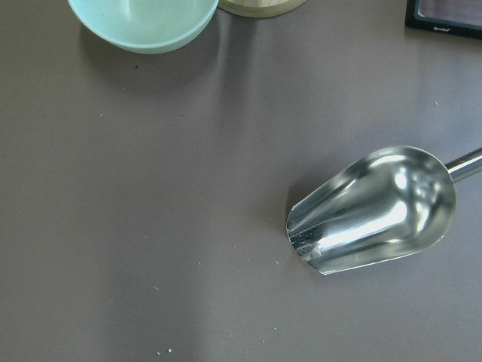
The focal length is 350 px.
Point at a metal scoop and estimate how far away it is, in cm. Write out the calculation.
Location: (376, 211)
Endpoints: (286, 229), (454, 187)
Size in the image = √((454 - 286)² + (229 - 187)²) = 173 px
Actual size ≈ 15.1 cm
Depth = focal length · actual size / size in the image = 350 · 15.1 / 173 = 30.5 cm
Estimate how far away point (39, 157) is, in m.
0.334
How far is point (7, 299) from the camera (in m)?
0.327
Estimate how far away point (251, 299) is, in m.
0.335
